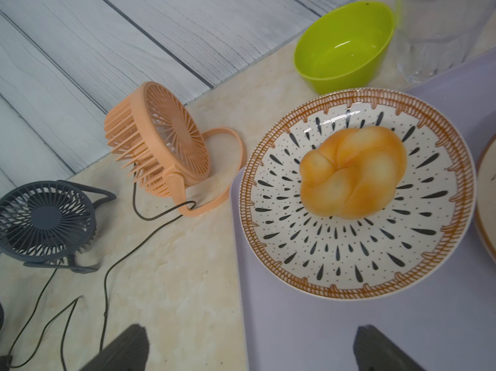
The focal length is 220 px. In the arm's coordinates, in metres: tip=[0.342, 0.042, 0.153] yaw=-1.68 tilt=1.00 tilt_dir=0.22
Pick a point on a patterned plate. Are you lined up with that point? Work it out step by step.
Patterned plate: at (338, 258)
Spot straight below the gripper: (321, 324)
Offset right in the image: about 0.023 m
Offset up in the image: about 0.052 m
Image right, in the arm's axes = (cos(yaw), sin(yaw)) = (cos(-1.68), sin(-1.68)) = (-0.109, -0.994)
Image up, in the arm's axes = (-sin(yaw), cos(yaw)) = (0.994, -0.109)
Move = offset right * image right + offset up * image up = 0.023 * (-0.109, -0.994) + 0.052 * (0.994, -0.109) = (0.049, -0.029) m
Goal = tip + move = (0.342, 0.042) + (0.049, -0.029) = (0.391, 0.013) m
Distance to move = sqrt(0.049^2 + (-0.029)^2) = 0.057 m
Lined up (within 0.02 m)? 0.057 >= 0.02, so no
